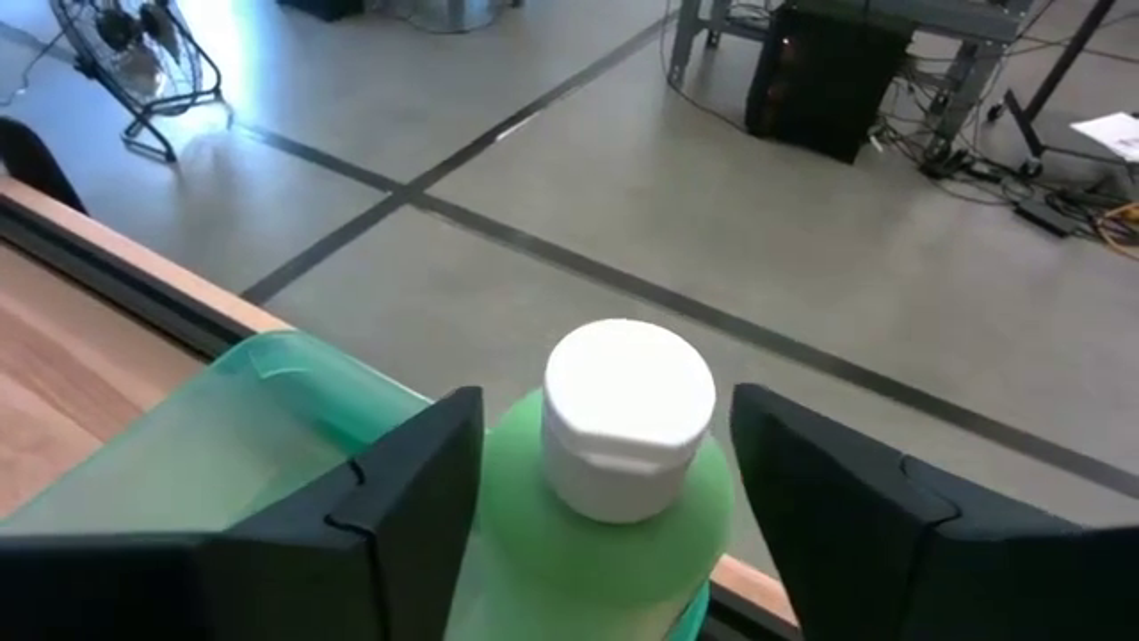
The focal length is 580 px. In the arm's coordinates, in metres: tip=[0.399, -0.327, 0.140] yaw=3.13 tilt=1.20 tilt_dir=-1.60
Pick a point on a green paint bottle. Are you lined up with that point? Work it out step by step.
Green paint bottle: at (613, 481)
Going straight down, the gripper lands at: (622, 412)
Gap right in the image ≈ -0.004 m
Gap up in the image ≈ -0.019 m
Image right, in the arm's axes = (cos(yaw), sin(yaw)) = (cos(3.13), sin(3.13)) = (-1.000, 0.012)
Image up, in the arm's axes = (-sin(yaw), cos(yaw)) = (-0.012, -1.000)
Move = gap right · image right + gap up · image up = -0.004 · (-1.000, 0.012) + (-0.019) · (-0.012, -1.000) = (0.004, 0.019) m
Goal = tip + move = (0.399, -0.327) + (0.004, 0.019) = (0.403, -0.308) m
Distance to move = √(0.004² + 0.019²) = 0.019 m
Lined up (within 0.02 m)? 0.019 < 0.02, so yes
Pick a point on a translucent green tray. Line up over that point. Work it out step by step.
Translucent green tray: at (267, 444)
Going straight down, the gripper lands at: (622, 412)
Gap right in the image ≈ -0.133 m
Gap up in the image ≈ 0.074 m (as if seen from straight overhead; perspective puts the point's pixel below the landing spot)
Image right, in the arm's axes = (cos(yaw), sin(yaw)) = (cos(3.13), sin(3.13)) = (-1.000, 0.012)
Image up, in the arm's axes = (-sin(yaw), cos(yaw)) = (-0.012, -1.000)
Move = gap right · image right + gap up · image up = -0.133 · (-1.000, 0.012) + 0.074 · (-0.012, -1.000) = (0.132, -0.076) m
Goal = tip + move = (0.399, -0.327) + (0.132, -0.076) = (0.531, -0.403) m
Distance to move = √(0.132² + (-0.076)²) = 0.152 m
Lined up before moving (within 0.02 m)? 0.152 ≥ 0.02, so no
